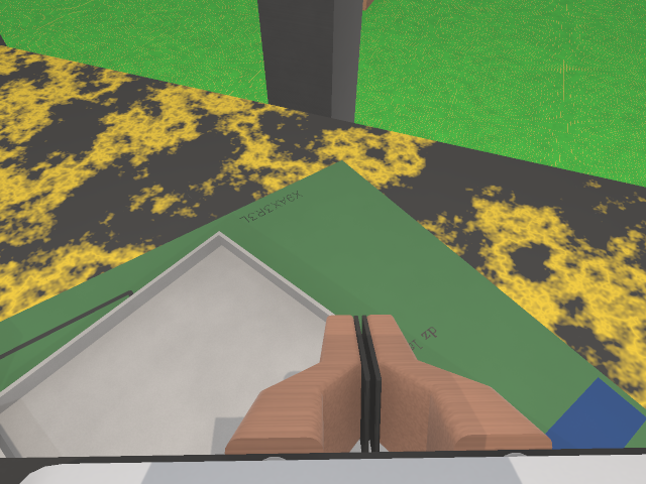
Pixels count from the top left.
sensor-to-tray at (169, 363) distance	25 centimetres
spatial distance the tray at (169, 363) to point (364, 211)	19 centimetres
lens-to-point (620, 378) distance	25 centimetres
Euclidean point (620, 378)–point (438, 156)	23 centimetres
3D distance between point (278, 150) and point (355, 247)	14 centimetres
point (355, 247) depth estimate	31 centimetres
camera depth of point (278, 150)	39 centimetres
